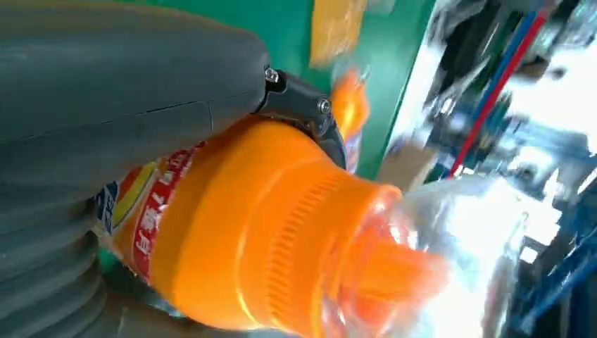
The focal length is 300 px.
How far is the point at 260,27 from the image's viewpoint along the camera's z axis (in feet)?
1.12
